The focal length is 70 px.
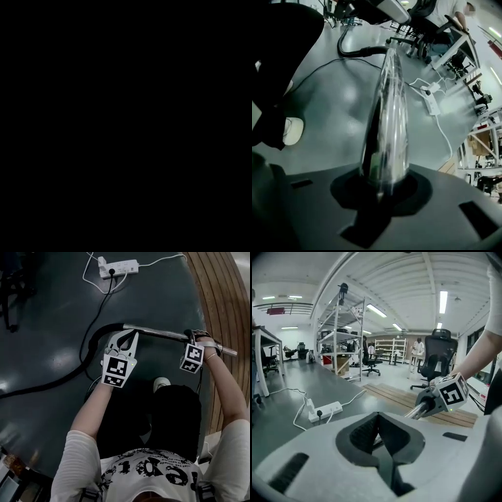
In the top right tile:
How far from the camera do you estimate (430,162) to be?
0.314 m

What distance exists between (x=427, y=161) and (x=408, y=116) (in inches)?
10.35

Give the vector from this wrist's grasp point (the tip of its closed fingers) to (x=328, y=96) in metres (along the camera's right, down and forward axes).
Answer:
(-0.232, -0.185, 0.201)

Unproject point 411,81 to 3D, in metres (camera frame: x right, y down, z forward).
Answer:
(0.255, -0.329, 0.471)

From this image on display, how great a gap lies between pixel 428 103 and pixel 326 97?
579 millimetres

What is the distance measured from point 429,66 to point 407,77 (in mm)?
761

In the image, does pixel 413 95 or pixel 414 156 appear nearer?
pixel 414 156

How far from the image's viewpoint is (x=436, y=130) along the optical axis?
1.257 ft

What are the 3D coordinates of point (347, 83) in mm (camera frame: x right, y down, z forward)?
(-159, -217, 350)

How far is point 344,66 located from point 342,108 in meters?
0.306

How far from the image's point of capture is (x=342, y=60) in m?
0.396

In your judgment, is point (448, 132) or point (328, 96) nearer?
point (328, 96)

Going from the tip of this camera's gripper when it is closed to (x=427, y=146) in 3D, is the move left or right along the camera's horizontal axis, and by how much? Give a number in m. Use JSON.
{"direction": "right", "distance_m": 0.273}

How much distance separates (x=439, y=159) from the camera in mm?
329

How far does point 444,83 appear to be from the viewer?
0.686 metres

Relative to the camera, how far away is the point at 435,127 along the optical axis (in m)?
0.388

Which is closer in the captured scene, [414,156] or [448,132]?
[414,156]

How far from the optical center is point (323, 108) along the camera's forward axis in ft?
0.947

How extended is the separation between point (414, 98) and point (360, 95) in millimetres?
328

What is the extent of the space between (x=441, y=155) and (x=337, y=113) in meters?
0.612

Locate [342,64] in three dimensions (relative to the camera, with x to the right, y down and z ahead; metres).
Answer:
(-0.234, -0.394, 0.385)

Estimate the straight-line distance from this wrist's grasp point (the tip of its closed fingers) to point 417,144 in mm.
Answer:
304

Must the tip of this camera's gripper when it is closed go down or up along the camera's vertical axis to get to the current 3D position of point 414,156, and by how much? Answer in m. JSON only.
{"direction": "down", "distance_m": 0.098}

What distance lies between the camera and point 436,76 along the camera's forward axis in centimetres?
66.5

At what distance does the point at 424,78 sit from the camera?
53.8cm
